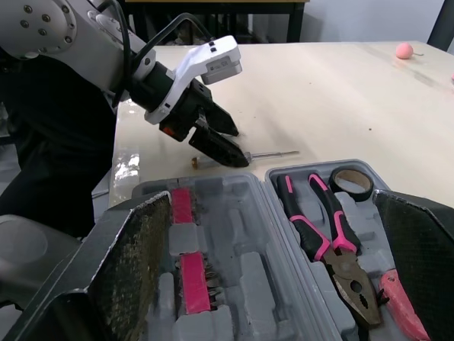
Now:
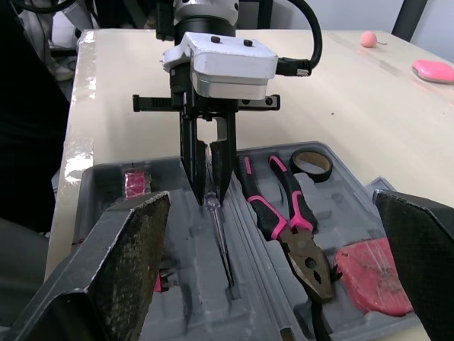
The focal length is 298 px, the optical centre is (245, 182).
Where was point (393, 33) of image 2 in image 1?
[429, 42]
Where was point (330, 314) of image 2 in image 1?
out of view
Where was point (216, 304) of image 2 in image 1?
[264, 325]
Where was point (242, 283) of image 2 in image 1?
[289, 304]
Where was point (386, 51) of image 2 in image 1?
[423, 62]
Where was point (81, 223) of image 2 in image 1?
hidden
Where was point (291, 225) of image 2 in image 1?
[334, 246]
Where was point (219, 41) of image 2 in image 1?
moved
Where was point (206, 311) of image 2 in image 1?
[254, 332]
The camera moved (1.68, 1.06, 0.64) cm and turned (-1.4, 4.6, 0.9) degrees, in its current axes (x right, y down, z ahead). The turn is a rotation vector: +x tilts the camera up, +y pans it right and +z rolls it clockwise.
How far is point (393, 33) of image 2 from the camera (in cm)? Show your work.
Same point in image 1: (429, 42)
Lens distortion: small
With the camera's turn undone = (429, 42) rotated by (1.4, -4.6, -0.9) degrees = (397, 37)
Disparity in x = 397 - 393 = 4 px, too small to triangulate
Depth ≈ 90.8 cm
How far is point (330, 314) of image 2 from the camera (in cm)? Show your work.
Same point in image 1: out of view, so can't triangulate
Depth ≈ 19.6 cm
